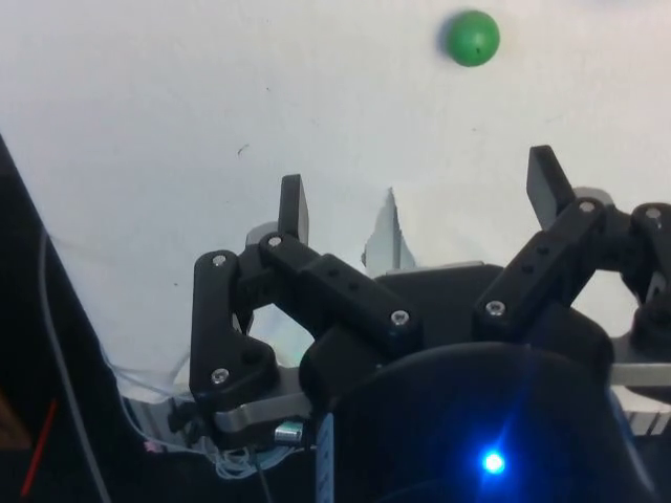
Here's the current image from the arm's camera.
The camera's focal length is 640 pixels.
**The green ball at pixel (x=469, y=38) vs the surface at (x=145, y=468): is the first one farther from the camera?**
No.

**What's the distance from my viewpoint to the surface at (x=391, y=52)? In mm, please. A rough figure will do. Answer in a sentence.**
The surface at (x=391, y=52) is at a depth of 558 millimetres.

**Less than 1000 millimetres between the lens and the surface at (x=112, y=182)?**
Yes.

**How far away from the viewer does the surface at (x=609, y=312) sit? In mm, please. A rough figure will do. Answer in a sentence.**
Looking through the camera, the surface at (x=609, y=312) is about 794 millimetres away.

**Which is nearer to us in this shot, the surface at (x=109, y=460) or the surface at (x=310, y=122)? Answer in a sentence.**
Weighing the surface at (x=109, y=460) against the surface at (x=310, y=122) for camera distance, the nearer is the surface at (x=310, y=122).

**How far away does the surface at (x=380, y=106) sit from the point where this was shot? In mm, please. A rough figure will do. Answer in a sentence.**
From the lens, the surface at (x=380, y=106) is about 594 millimetres away.

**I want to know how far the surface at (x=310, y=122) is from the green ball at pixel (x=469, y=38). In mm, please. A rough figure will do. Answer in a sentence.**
The direct distance between the surface at (x=310, y=122) and the green ball at pixel (x=469, y=38) works out to 166 millimetres.

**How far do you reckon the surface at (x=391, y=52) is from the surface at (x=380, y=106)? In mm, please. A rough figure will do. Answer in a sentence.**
The real-world distance between the surface at (x=391, y=52) and the surface at (x=380, y=106) is approximately 52 millimetres.

